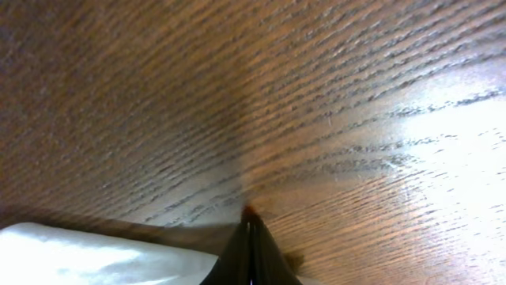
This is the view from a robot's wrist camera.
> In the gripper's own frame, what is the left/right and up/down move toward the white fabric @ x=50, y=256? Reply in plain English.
Lining up the fingers on the white fabric @ x=50, y=256 means moving them 3.5 in to the left and 0.8 in down.
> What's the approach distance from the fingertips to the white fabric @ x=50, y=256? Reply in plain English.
Moving straight along its axis, the tool tip reaches the level of the white fabric @ x=50, y=256 after 0.3 in.
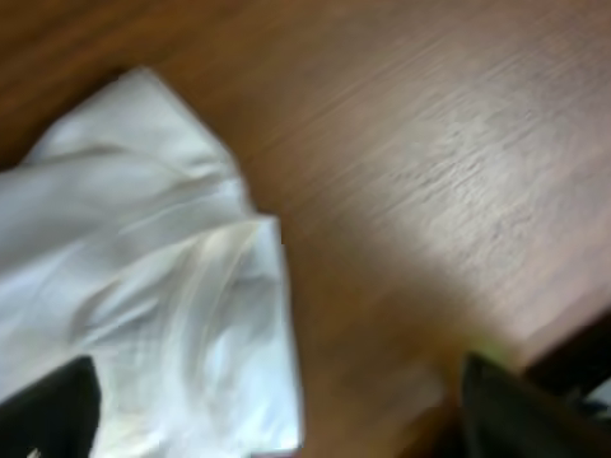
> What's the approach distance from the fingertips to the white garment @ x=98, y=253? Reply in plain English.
Moving straight along its axis, the tool tip reaches the level of the white garment @ x=98, y=253 after 3.5 in.
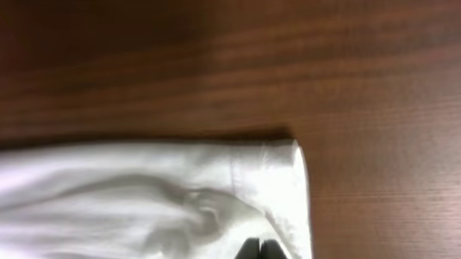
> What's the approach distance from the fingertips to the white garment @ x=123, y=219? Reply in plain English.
Moving straight along its axis, the tool tip reaches the level of the white garment @ x=123, y=219 after 3.9 in.
